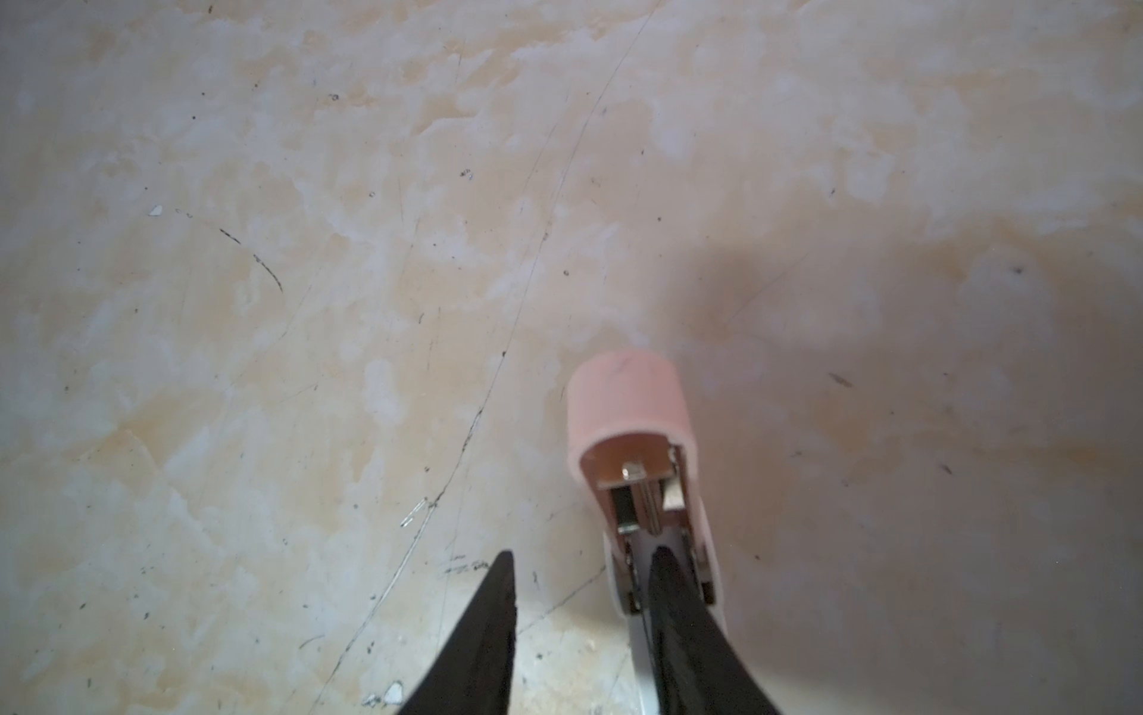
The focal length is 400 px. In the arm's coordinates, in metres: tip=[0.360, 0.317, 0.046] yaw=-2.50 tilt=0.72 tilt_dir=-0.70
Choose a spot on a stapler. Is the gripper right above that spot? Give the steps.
Stapler: pixel (627, 409)
Going straight down, the gripper lands at: (595, 546)
Gap right in the image ≈ 0.016 m
Gap up in the image ≈ 0.033 m
Image right, in the arm's axes = (cos(yaw), sin(yaw)) = (cos(-2.50), sin(-2.50)) = (-0.801, -0.598)
Image up, in the arm's axes = (-sin(yaw), cos(yaw)) = (0.598, -0.801)
Move = gap right × image right + gap up × image up = 0.016 × (-0.801, -0.598) + 0.033 × (0.598, -0.801) = (0.007, -0.036) m
Goal = tip + move = (0.360, 0.317) + (0.007, -0.036) = (0.367, 0.281) m
Distance to move = √(0.007² + (-0.036)²) = 0.037 m
Lined up (within 0.02 m)? 0.037 ≥ 0.02, so no
